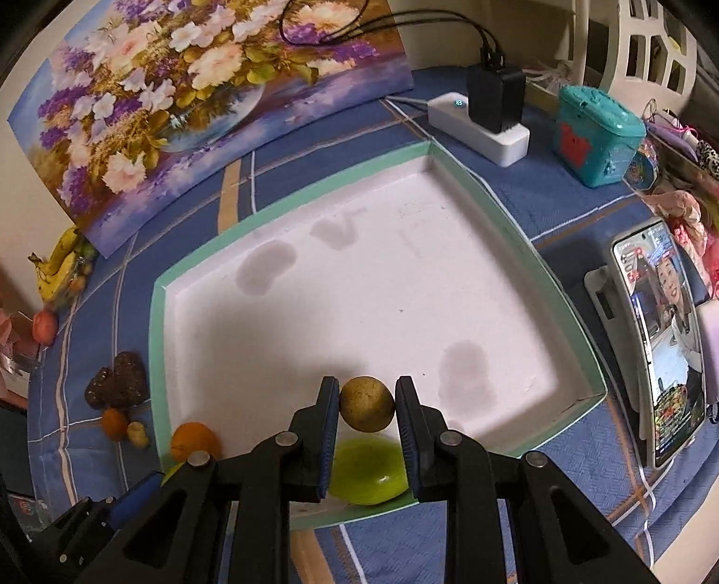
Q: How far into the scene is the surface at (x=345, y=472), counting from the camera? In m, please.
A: 0.121 m
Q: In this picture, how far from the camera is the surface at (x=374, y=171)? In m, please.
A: 0.229 m
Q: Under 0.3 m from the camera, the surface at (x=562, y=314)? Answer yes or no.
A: yes
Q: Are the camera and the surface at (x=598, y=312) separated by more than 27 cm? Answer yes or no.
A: no
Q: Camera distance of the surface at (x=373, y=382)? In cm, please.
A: 12.5 cm
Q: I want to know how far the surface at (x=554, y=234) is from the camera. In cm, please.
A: 18.6 cm
